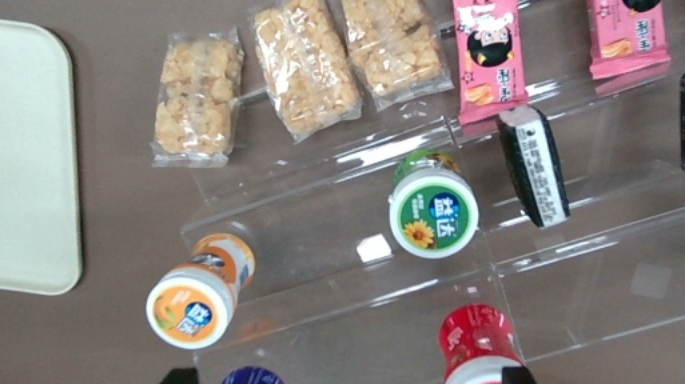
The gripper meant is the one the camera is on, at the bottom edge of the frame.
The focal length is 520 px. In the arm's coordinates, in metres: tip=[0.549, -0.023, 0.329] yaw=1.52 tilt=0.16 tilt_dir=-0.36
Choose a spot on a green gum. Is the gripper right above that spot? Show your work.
Green gum: pixel (434, 208)
Spot straight below the gripper: (387, 202)
Offset right in the picture ~ 0.029 m
Offset up in the picture ~ -0.003 m
Picture right, in the arm's axes = (cos(yaw), sin(yaw)) = (cos(1.52), sin(1.52)) = (0.051, 0.999)
Picture up, in the arm's axes = (-sin(yaw), cos(yaw)) = (-0.999, 0.051)
Move = offset right * picture right + offset up * picture up = 0.029 * (0.051, 0.999) + (-0.003) * (-0.999, 0.051) = (0.004, 0.029) m
Goal = tip + move = (0.549, -0.023) + (0.004, 0.029) = (0.553, 0.006) m
Distance to move = sqrt(0.004**2 + 0.029**2) = 0.029 m
Lined up (within 0.02 m)? 0.029 >= 0.02, so no
